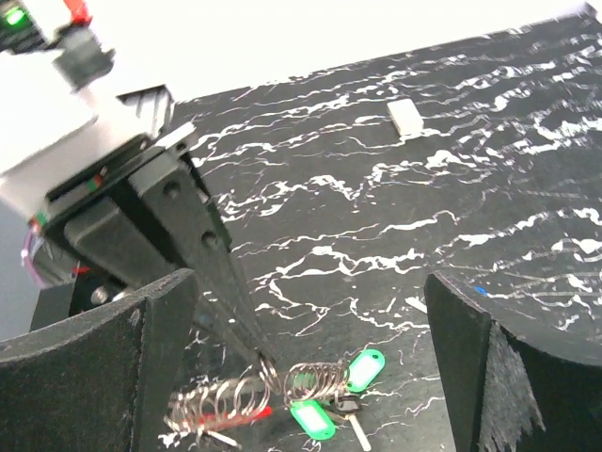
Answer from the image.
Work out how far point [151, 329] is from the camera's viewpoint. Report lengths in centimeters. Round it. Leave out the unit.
11

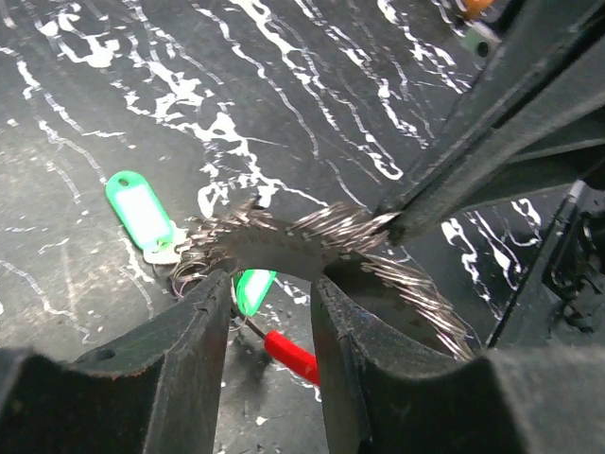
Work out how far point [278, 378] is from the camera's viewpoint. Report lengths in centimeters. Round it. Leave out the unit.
22

